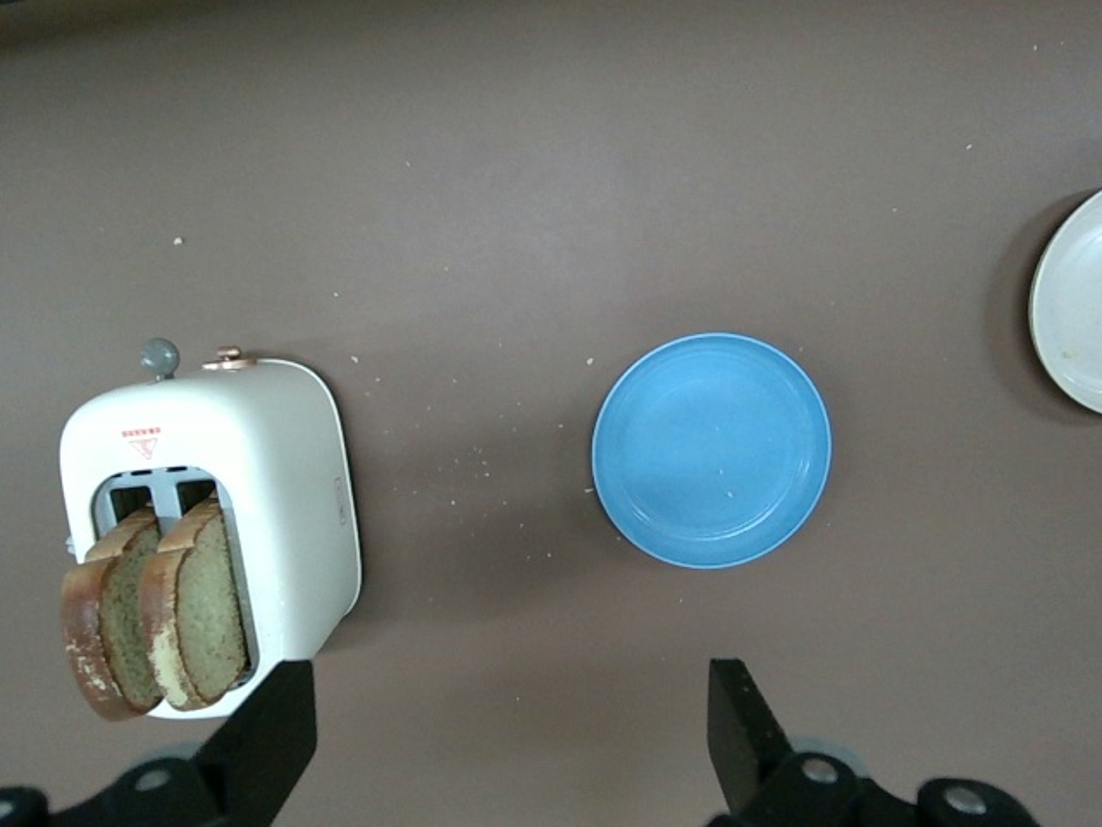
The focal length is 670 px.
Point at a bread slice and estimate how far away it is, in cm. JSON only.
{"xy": [100, 624], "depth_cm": 35.6}
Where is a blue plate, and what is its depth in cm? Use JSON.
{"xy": [713, 426], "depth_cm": 56.4}
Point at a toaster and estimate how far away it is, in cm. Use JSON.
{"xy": [243, 429], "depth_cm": 40.7}
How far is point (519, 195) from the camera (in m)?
0.536
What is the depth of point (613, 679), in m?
0.608
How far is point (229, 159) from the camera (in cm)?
52.8
